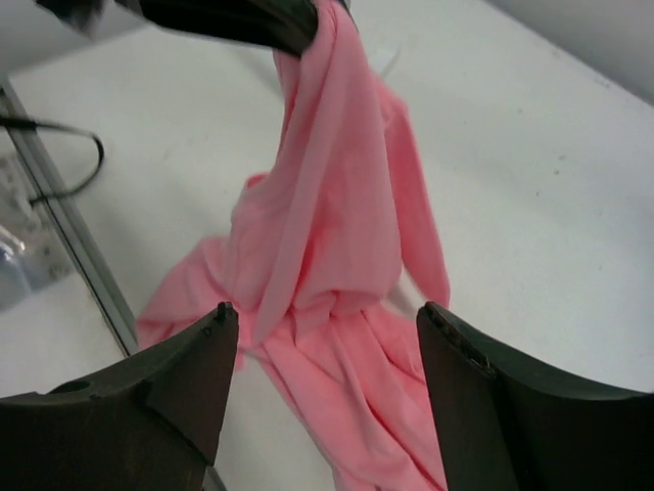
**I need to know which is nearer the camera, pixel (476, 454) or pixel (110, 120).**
pixel (476, 454)

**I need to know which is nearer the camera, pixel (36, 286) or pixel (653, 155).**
pixel (36, 286)

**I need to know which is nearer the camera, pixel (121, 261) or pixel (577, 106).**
pixel (121, 261)

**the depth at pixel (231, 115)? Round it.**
approximately 51 cm

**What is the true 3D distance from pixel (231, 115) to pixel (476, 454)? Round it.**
approximately 50 cm

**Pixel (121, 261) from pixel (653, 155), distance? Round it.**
approximately 65 cm

